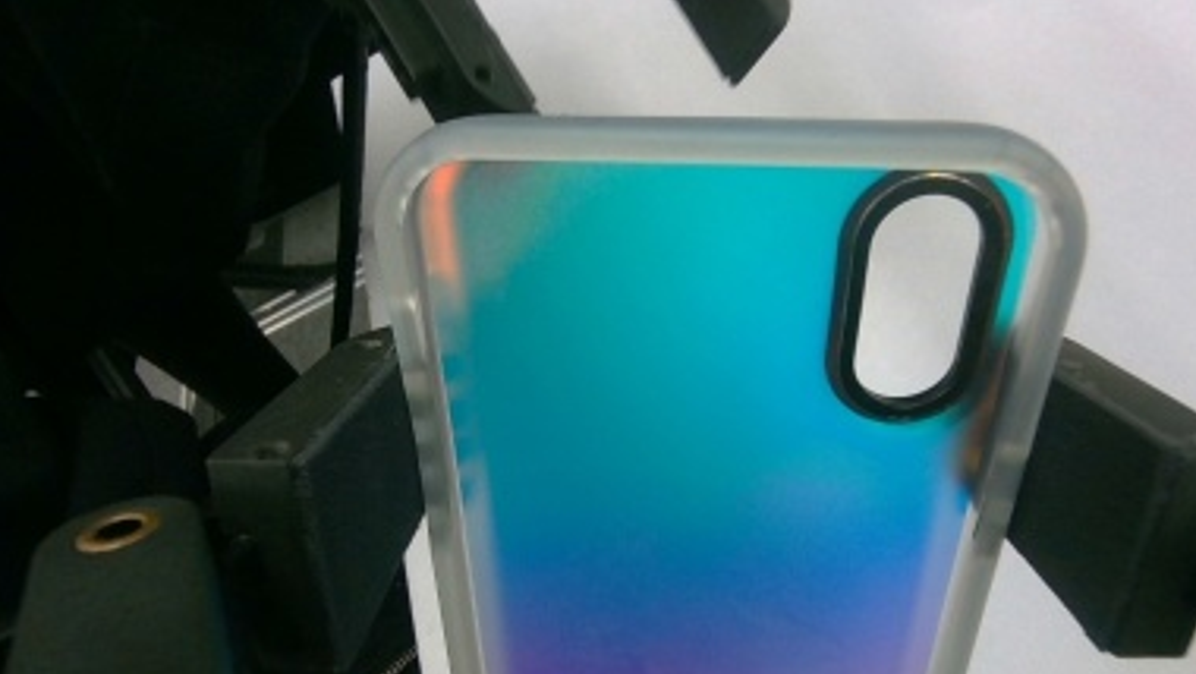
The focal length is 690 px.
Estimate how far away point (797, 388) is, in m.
0.076
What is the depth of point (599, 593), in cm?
9.1
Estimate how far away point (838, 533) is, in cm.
8.4
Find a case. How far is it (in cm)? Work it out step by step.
Pixel: (690, 470)
Edges: (417, 434), (1033, 434)
Span in the image = 1033 - 417 = 616 px
Real span ≈ 7.2 cm
Depth = focal length * real span / span in the image = 690 * 7.2 / 616 = 8.1 cm
